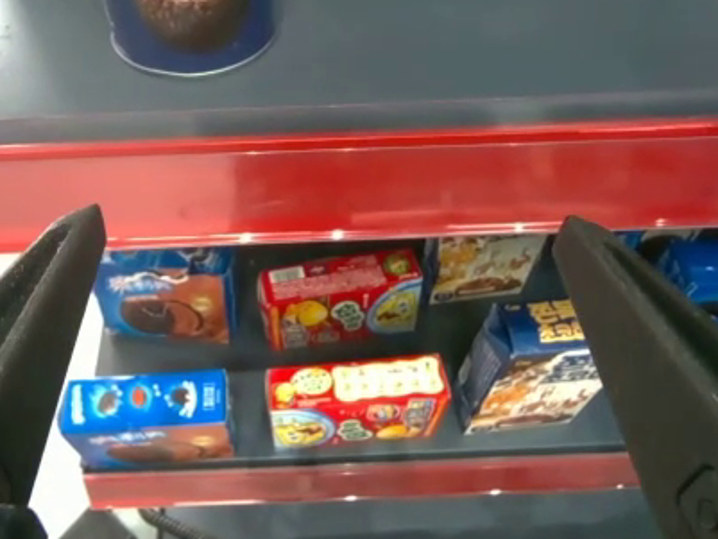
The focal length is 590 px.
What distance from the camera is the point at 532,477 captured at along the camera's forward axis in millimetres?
578

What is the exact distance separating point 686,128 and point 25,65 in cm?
24.8

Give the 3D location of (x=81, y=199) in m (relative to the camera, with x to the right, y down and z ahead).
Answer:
(-0.102, -0.026, 0.204)

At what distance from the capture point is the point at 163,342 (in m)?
0.585

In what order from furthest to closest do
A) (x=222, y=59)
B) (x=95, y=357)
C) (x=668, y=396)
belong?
(x=95, y=357) > (x=222, y=59) > (x=668, y=396)

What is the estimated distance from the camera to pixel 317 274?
558 mm

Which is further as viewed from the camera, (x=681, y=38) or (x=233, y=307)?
(x=233, y=307)

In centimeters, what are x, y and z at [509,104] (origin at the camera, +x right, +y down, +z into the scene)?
(5.3, -5.9, 21.7)

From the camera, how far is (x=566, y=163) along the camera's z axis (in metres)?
0.226

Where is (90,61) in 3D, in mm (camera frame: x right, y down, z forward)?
(-105, -81, 216)

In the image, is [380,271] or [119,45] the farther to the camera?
[380,271]

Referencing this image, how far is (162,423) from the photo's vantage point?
18.03 inches

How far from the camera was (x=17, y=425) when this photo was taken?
0.267ft

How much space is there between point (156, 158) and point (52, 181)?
40mm

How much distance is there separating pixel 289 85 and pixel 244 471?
406mm

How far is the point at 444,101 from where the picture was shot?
0.704ft

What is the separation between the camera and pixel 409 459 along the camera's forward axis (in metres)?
0.543

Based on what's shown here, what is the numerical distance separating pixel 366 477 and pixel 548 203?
1.272 feet

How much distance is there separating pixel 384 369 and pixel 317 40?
12.95 inches

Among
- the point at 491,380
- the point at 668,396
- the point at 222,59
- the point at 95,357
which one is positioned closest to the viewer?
the point at 668,396

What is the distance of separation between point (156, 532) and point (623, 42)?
87.5 centimetres

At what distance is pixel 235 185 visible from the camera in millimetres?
211
